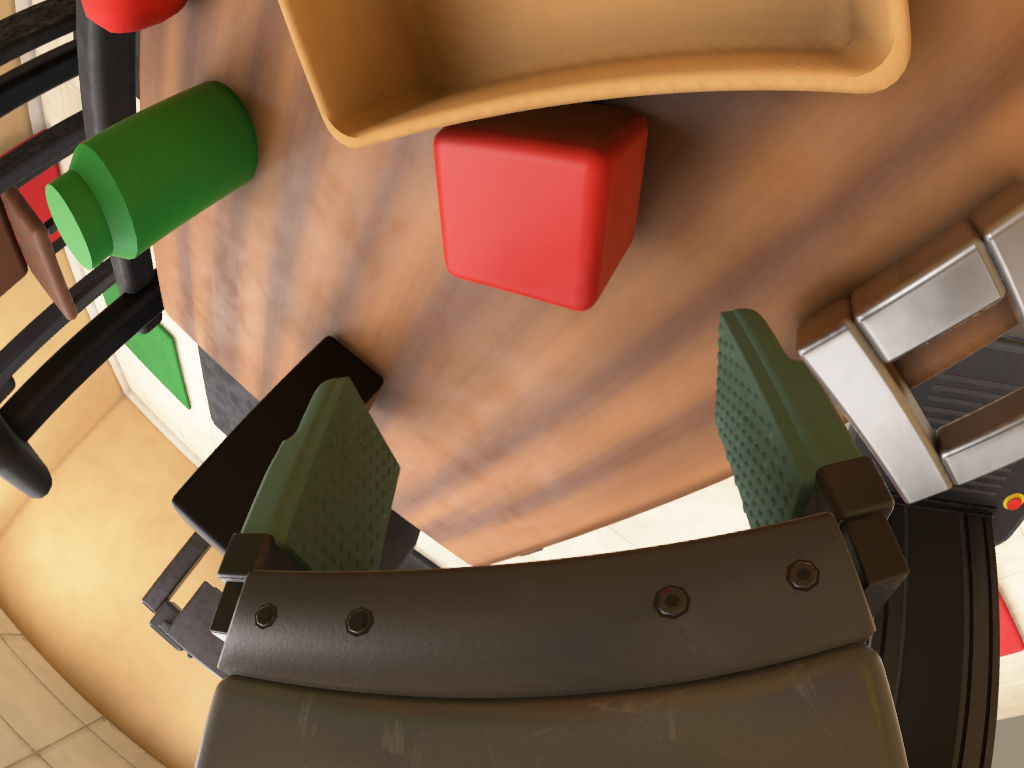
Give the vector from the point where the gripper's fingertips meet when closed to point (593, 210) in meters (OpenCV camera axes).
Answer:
(0.010, -0.042, -0.027)

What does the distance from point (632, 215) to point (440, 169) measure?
0.056m

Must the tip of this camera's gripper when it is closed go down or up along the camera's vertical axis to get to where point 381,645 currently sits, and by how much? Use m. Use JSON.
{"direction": "down", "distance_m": 0.032}

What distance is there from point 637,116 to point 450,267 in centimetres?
6.6

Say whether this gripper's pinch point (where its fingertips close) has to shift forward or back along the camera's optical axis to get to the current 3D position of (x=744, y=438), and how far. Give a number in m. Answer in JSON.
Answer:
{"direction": "back", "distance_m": 0.028}

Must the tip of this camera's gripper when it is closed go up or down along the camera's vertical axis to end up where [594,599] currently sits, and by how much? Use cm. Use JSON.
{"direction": "down", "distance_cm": 2.4}

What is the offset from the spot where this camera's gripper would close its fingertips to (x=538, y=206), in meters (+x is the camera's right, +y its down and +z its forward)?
(-0.001, -0.045, -0.023)

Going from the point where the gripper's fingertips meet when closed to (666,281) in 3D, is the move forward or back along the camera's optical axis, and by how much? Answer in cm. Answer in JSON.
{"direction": "forward", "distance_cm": 2.5}

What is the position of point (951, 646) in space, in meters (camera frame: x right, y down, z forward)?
(0.675, 0.403, 0.477)

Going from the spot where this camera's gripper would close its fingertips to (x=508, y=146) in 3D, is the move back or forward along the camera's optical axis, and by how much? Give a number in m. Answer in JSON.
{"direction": "back", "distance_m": 0.029}

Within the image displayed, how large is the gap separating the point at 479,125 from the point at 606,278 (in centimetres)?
5.0

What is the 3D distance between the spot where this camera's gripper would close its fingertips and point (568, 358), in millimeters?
73

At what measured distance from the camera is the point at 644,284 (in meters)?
0.161

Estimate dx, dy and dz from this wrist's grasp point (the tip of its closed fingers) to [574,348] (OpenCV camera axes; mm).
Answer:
(17, -18, 65)

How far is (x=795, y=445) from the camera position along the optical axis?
0.077m

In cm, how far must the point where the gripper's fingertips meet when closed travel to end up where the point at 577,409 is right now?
9.2

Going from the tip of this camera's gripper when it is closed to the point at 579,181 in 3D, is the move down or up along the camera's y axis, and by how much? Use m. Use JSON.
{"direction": "up", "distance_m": 0.047}

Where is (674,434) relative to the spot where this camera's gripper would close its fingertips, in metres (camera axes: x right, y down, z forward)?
(0.061, 0.017, 0.071)

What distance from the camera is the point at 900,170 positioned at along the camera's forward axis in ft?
0.313

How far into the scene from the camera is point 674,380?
0.600ft
